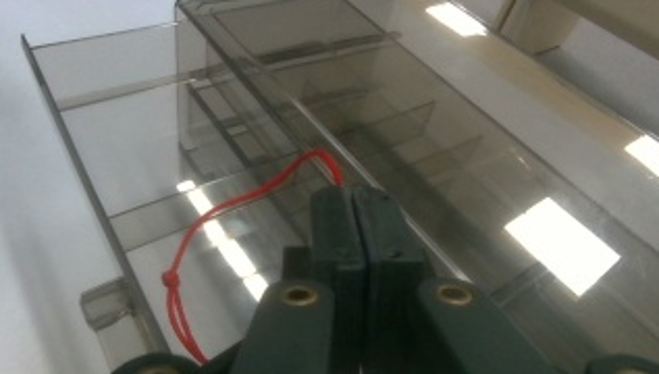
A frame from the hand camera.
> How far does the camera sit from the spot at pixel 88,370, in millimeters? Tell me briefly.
Depth: 174mm.
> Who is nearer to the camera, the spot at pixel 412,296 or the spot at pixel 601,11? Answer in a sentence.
That's the spot at pixel 412,296.
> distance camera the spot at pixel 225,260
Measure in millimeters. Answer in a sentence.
It's 220mm away.
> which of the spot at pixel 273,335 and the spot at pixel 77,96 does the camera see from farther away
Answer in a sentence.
The spot at pixel 77,96, it's more distant.
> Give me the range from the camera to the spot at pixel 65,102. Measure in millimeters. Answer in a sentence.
That's 163mm.
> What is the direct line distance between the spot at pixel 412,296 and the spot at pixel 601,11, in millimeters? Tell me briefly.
About 1543mm, straight-line.
